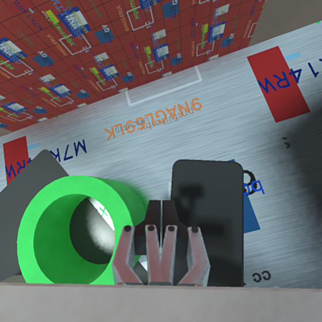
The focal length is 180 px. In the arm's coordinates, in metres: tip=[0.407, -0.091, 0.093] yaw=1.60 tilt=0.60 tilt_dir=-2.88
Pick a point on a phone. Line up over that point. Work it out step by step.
Phone: pixel (216, 214)
Going straight down, the gripper lands at: (167, 204)
Offset right in the picture ≈ 0.049 m
Offset up in the picture ≈ -0.007 m
Picture right, in the arm's axes = (cos(yaw), sin(yaw)) = (cos(1.60), sin(1.60)) = (-0.029, 1.000)
Picture up, in the arm's axes = (-sin(yaw), cos(yaw)) = (-1.000, -0.029)
Move = offset right × picture right + offset up × picture up = 0.049 × (-0.029, 1.000) + (-0.007) × (-1.000, -0.029) = (0.006, 0.049) m
Target = tip + move = (0.407, -0.091) + (0.006, 0.049) = (0.413, -0.042) m
Distance to move = √(0.006² + 0.049²) = 0.049 m
Lined up to begin with (within 0.02 m)? 0.049 ≥ 0.02, so no
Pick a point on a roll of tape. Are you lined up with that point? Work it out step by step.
Roll of tape: pixel (51, 230)
Going straight down, the gripper lands at: (167, 204)
Offset right in the picture ≈ -0.113 m
Offset up in the picture ≈ -0.027 m
Picture right, in the arm's axes = (cos(yaw), sin(yaw)) = (cos(1.60), sin(1.60)) = (-0.029, 1.000)
Picture up, in the arm's axes = (-sin(yaw), cos(yaw)) = (-1.000, -0.029)
Move = offset right × picture right + offset up × picture up = -0.113 × (-0.029, 1.000) + (-0.027) × (-1.000, -0.029) = (0.030, -0.112) m
Target = tip + move = (0.407, -0.091) + (0.030, -0.112) = (0.437, -0.203) m
Distance to move = √(0.030² + (-0.112)²) = 0.116 m
Lined up (within 0.02 m)? 0.116 ≥ 0.02, so no
